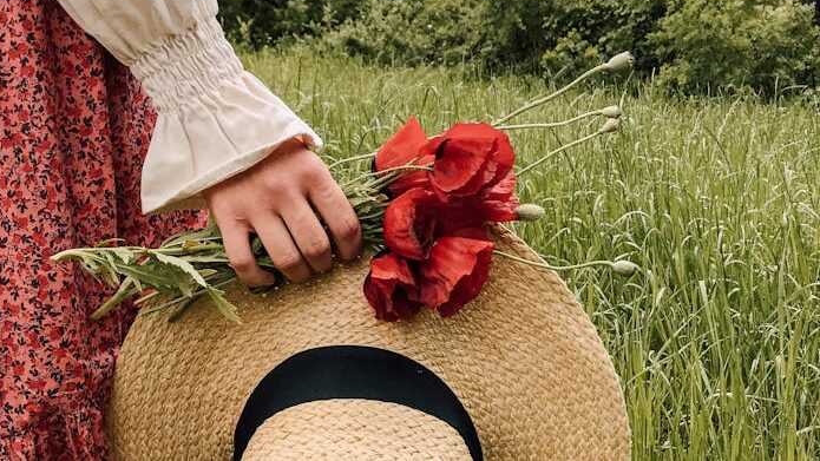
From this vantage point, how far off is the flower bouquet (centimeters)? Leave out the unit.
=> 116.7
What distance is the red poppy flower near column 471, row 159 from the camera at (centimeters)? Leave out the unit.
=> 117.3
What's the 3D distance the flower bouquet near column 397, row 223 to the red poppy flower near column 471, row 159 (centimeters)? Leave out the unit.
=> 6.9
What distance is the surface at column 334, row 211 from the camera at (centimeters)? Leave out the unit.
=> 117.8
